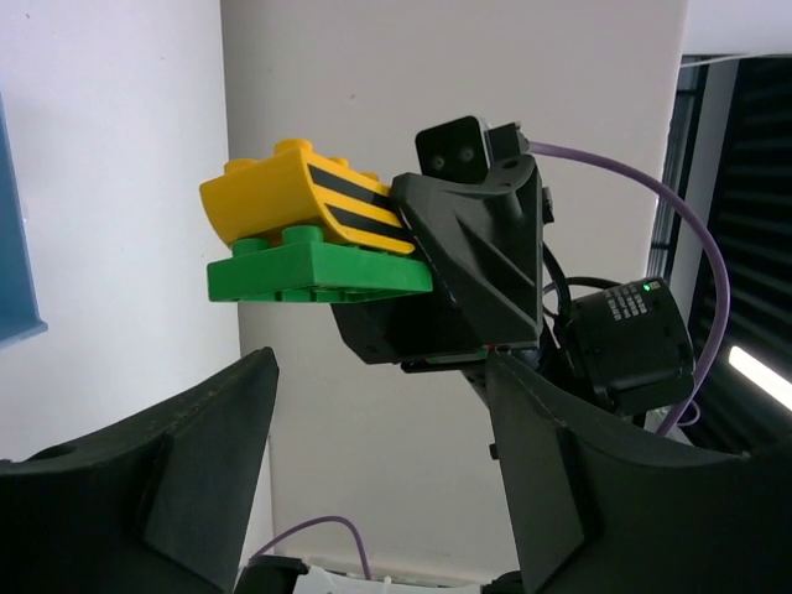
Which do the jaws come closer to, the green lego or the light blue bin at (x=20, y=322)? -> The green lego.
